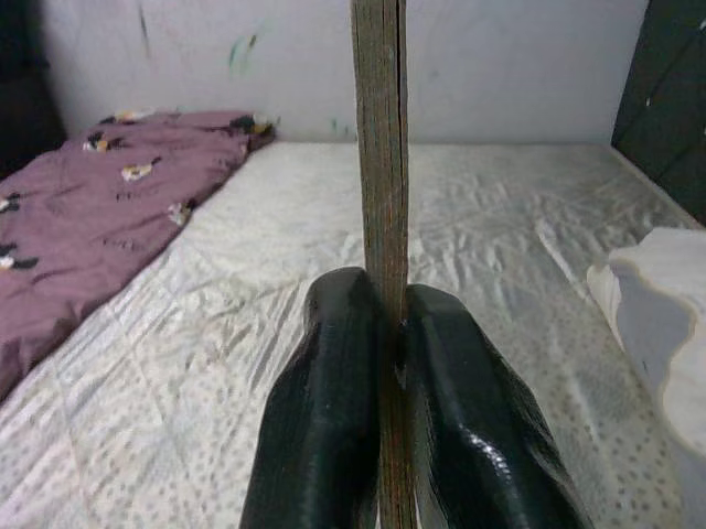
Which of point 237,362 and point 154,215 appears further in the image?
point 154,215

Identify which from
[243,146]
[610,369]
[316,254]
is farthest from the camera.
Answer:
[243,146]

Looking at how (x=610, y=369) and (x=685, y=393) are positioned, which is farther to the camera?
(x=610, y=369)

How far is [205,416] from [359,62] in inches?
21.65

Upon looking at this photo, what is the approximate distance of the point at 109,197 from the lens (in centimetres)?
106.7

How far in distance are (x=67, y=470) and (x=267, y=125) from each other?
1138mm

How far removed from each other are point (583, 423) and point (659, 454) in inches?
3.11

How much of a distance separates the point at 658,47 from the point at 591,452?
1042 millimetres

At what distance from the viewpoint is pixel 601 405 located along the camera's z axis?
54.9 cm

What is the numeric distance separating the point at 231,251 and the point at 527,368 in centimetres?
57.8

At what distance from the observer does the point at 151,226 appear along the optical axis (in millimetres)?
932

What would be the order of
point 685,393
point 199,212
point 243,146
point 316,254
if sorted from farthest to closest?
1. point 243,146
2. point 199,212
3. point 316,254
4. point 685,393

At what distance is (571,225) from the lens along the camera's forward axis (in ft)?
3.03

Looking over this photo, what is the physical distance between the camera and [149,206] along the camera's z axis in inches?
39.51

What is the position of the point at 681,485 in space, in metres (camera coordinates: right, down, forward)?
(0.310, 0.213, 0.422)

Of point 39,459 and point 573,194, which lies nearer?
point 39,459

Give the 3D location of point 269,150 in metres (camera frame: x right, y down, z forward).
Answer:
(-0.265, -0.345, 1.380)

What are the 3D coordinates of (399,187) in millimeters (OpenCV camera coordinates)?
(9, -15, 93)

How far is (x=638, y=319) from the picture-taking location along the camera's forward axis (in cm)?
56.6

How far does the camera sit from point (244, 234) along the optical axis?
0.94 meters

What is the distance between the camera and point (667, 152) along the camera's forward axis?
1012 mm

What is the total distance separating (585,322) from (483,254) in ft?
0.74

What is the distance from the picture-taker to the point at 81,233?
3.031ft
